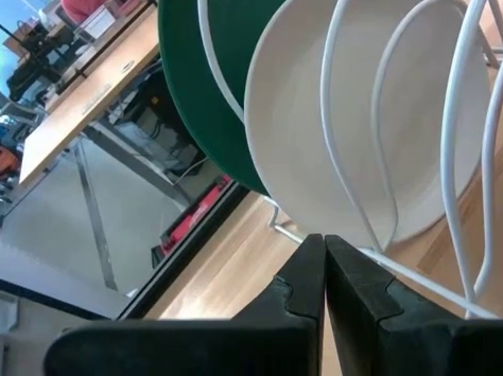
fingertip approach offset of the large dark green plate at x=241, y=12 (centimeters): 14.7
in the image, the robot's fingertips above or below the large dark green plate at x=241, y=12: below
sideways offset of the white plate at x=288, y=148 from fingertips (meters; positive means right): -0.014
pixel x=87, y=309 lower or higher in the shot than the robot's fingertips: lower
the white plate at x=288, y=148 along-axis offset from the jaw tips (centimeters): 12.2
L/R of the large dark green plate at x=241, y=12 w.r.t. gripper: left
